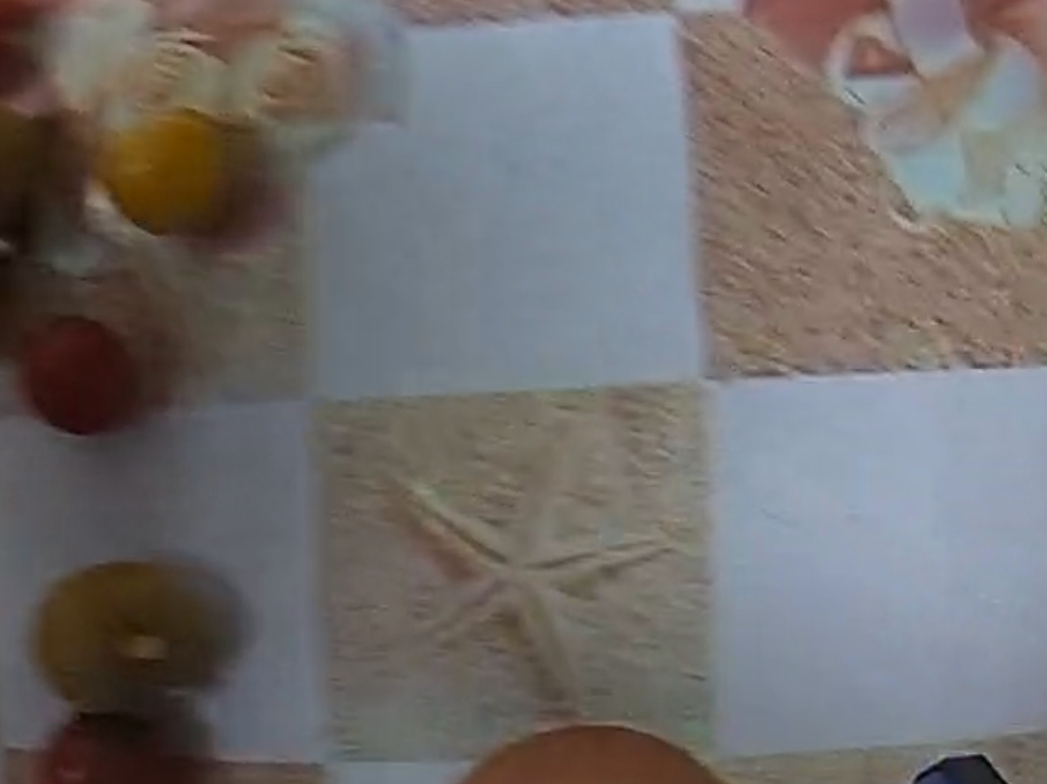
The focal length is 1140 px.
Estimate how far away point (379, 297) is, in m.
0.191
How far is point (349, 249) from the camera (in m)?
0.192
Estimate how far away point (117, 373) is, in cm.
18.7
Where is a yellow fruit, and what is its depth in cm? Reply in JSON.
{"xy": [165, 166], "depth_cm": 18.0}
